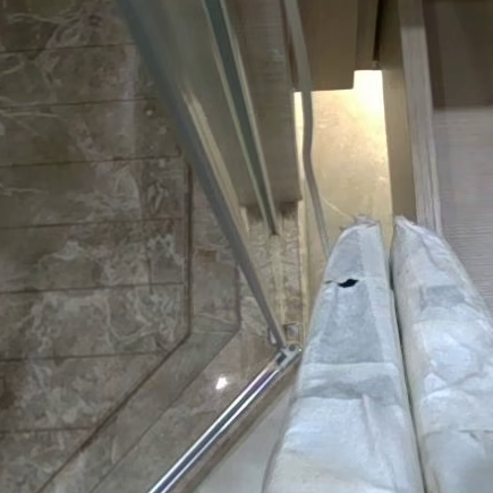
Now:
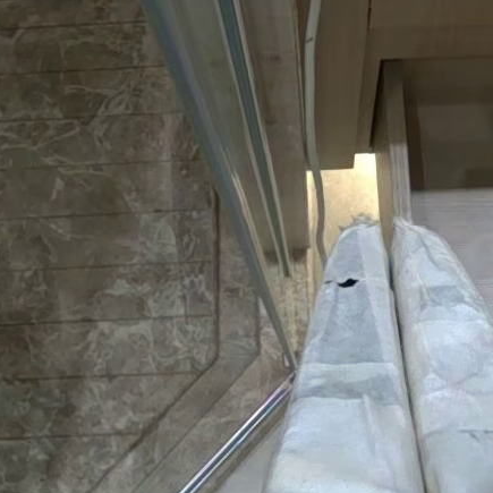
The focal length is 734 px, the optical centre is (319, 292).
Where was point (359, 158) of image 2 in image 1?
[361, 77]
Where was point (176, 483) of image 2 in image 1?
[137, 489]
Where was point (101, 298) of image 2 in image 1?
[48, 264]
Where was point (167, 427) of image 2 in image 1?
[126, 420]
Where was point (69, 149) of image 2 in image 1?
[12, 87]
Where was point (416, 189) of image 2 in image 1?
[438, 107]
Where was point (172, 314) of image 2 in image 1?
[134, 282]
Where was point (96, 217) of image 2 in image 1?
[44, 167]
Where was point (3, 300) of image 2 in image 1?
out of view
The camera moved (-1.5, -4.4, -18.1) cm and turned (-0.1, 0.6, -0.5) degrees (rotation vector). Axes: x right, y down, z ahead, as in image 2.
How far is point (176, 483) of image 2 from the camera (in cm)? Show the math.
Match in image 1: (137, 489)
Lens distortion: small
Corrected for the turn = (137, 489) rotated by (0.1, -0.6, 0.5) degrees = (127, 487)
Parallax in x = 127 - 176 = -49 px
Pixels from centre = 127 - 319 = -192 px
Depth = (focal length * move right - pixels from centre * move ahead) / parallax = (734 * (-1.5) - (-192) * (-18.1)) / (-49) = (-1101 - 3475.2) / (-49) = -4576.2 / (-49) = 93.4 cm
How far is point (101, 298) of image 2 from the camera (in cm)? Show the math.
Match in image 1: (48, 264)
Lens distortion: small
Corrected for the turn = (48, 264) rotated by (0.1, -0.6, 0.5) degrees = (39, 260)
Parallax in x = 39 - 101 = -62 px
Pixels from centre = 39 - 319 = -280 px
Depth = (focal length * move right - pixels from centre * move ahead) / parallax = (734 * (-1.5) - (-280) * (-18.1)) / (-62) = (-1101 - 5068) / (-62) = -6169 / (-62) = 99.5 cm
